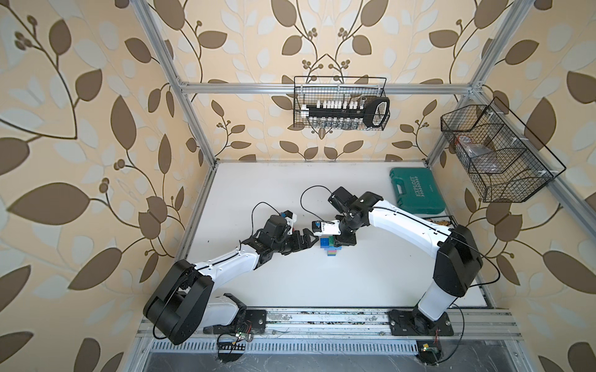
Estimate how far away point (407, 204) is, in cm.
101.7
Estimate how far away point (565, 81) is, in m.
0.61
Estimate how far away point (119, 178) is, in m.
0.67
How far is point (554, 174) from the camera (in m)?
0.61
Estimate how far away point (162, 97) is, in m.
0.86
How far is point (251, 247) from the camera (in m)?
0.63
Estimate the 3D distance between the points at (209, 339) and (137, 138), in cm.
68.7
